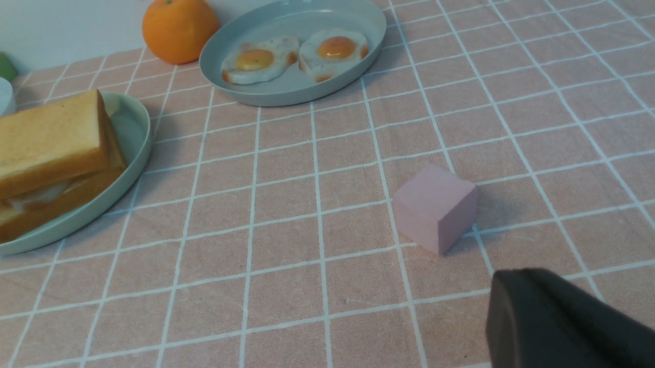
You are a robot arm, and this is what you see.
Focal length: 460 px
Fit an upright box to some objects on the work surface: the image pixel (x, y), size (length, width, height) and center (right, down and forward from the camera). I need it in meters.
1. pink cube: [434, 209]; [0.036, 0.034, 0.038]; [0.065, 0.019, 0.277] m

